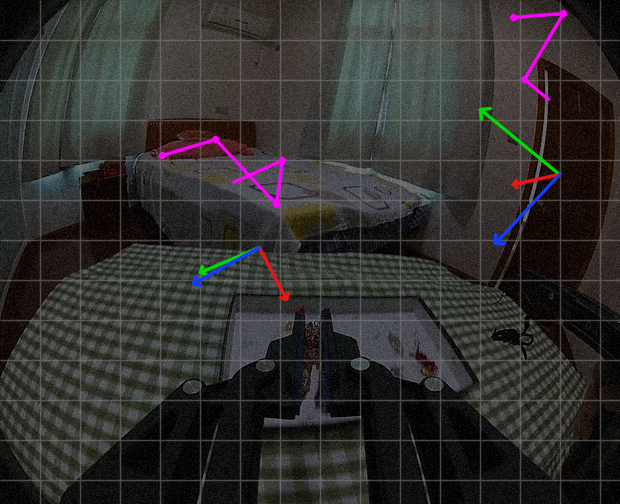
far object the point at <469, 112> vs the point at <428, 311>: the point at <469, 112>
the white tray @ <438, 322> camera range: 354 mm
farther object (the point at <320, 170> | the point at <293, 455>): the point at <320, 170>
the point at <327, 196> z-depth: 893 mm
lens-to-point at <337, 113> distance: 1798 mm
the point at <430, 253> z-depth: 1764 mm
